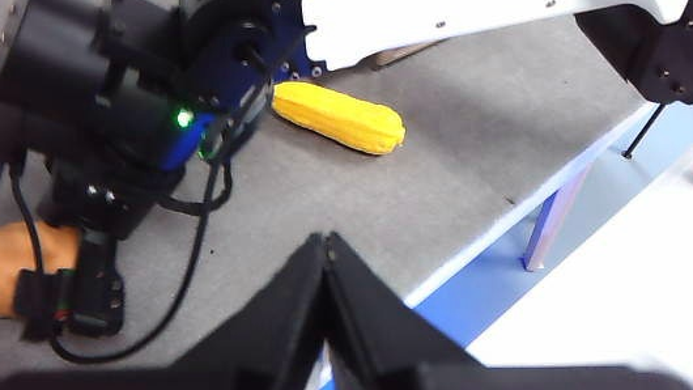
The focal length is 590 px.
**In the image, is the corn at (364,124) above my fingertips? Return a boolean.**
true

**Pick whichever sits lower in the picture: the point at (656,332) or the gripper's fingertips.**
the point at (656,332)

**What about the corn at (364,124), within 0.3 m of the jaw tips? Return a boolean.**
false

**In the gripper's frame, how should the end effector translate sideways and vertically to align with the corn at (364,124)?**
0.035 m right; 0.107 m down

